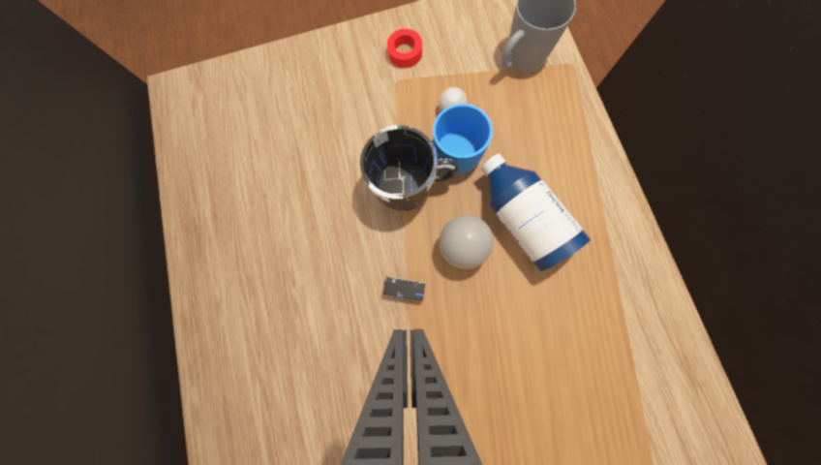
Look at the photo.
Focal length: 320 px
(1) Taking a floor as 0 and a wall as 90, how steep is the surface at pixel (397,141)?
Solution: 86 degrees.
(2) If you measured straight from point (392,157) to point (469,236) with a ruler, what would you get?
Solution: 6.4 inches.
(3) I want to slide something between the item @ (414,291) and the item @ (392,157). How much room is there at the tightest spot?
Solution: 3.5 inches.
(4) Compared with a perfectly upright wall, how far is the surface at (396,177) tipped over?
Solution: 90 degrees.
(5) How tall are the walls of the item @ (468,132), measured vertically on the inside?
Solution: 2.2 inches.
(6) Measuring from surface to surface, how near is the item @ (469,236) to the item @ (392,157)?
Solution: 1.7 inches.
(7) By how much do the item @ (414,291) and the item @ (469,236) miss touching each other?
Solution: 1.6 inches.
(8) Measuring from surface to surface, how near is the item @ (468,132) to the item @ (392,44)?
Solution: 4.8 inches.
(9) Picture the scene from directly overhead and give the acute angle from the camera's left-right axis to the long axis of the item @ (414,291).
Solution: 9 degrees.
